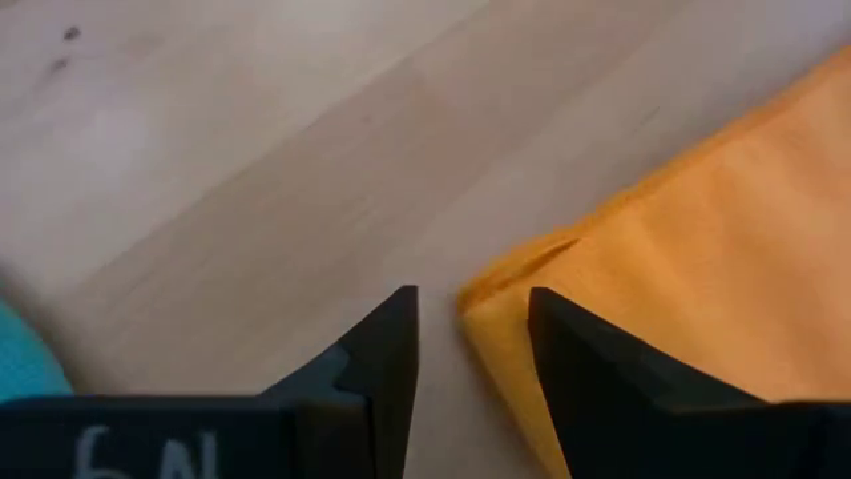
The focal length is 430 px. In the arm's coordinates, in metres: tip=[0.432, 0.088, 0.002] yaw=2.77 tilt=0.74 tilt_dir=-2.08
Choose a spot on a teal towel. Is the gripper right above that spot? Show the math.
Teal towel: pixel (31, 370)
Going straight down, the gripper lands at: (465, 316)
Offset right in the picture ≈ -0.093 m
Offset up in the picture ≈ -0.016 m
Picture right, in the arm's axes = (cos(yaw), sin(yaw)) = (cos(2.77), sin(2.77)) = (-0.932, 0.363)
Picture up, in the arm's axes = (-sin(yaw), cos(yaw)) = (-0.363, -0.932)
Move = offset right × picture right + offset up × picture up = -0.093 × (-0.932, 0.363) + (-0.016) × (-0.363, -0.932) = (0.092, -0.019) m
Goal = tip + move = (0.432, 0.088) + (0.092, -0.019) = (0.524, 0.069) m
Distance to move = √(0.092² + (-0.019)²) = 0.094 m
Lined up (within 0.02 m)? 0.094 ≥ 0.02, so no
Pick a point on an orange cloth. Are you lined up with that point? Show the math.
Orange cloth: pixel (708, 261)
Going straight down, the gripper lands at: (465, 316)
Offset right in the picture ≈ 0.071 m
Offset up in the picture ≈ 0.017 m
Picture right, in the arm's axes = (cos(yaw), sin(yaw)) = (cos(2.77), sin(2.77)) = (-0.932, 0.363)
Picture up, in the arm's axes = (-sin(yaw), cos(yaw)) = (-0.363, -0.932)
Move = offset right × picture right + offset up × picture up = 0.071 × (-0.932, 0.363) + 0.017 × (-0.363, -0.932) = (-0.072, 0.010) m
Goal = tip + move = (0.432, 0.088) + (-0.072, 0.010) = (0.360, 0.098) m
Distance to move = √((-0.072)² + 0.010²) = 0.073 m
Lined up (within 0.02 m)? 0.073 ≥ 0.02, so no
